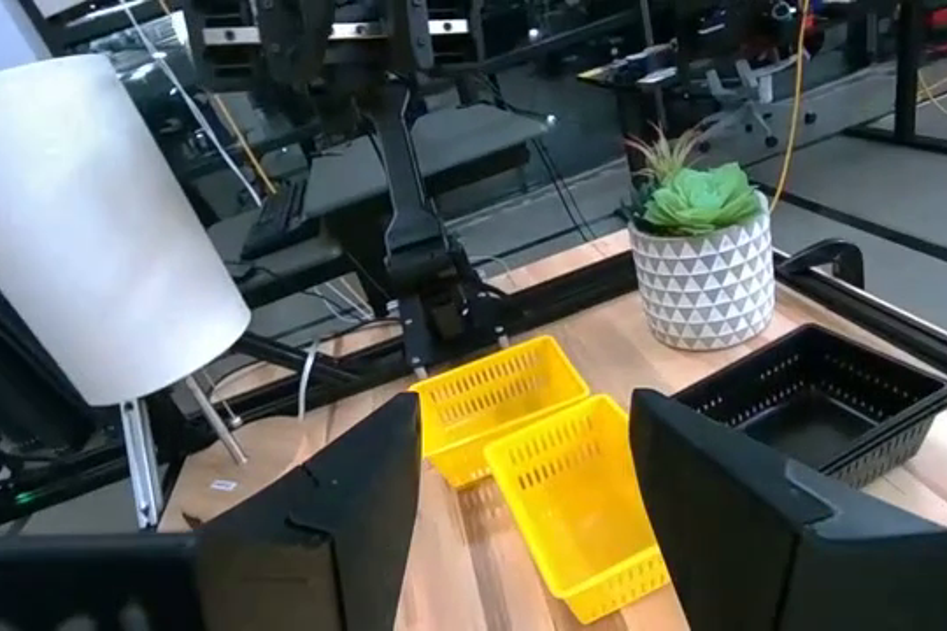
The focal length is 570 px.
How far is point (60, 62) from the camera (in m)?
0.393
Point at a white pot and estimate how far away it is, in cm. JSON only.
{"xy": [705, 274], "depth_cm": 53.0}
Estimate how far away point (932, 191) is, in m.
2.466
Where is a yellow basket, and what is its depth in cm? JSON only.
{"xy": [562, 463], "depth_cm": 47.9}
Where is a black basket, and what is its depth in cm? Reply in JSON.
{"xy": [826, 400], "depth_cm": 45.8}
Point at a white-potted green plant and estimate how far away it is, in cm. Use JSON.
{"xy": [698, 209], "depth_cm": 51.8}
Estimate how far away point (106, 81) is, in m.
0.426
